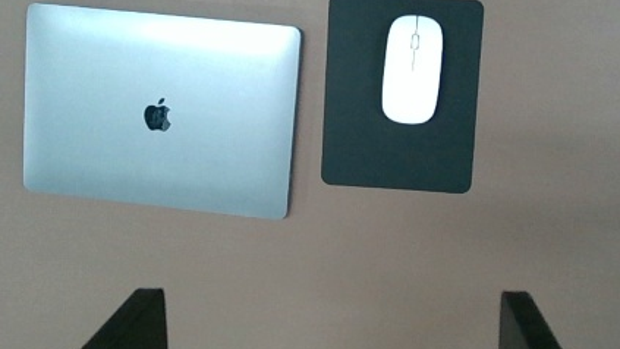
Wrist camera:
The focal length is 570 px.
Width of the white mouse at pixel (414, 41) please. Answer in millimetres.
Approximately 59 mm.

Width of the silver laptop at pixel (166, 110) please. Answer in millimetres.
Approximately 210 mm.

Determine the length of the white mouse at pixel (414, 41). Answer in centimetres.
It's 11.5 cm long.

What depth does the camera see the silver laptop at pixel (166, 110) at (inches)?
I'd estimate 24.6 in.

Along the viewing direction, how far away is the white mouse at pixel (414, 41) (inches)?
Maybe 23.6 in.

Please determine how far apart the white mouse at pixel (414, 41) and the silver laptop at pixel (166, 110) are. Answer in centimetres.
28.2 cm

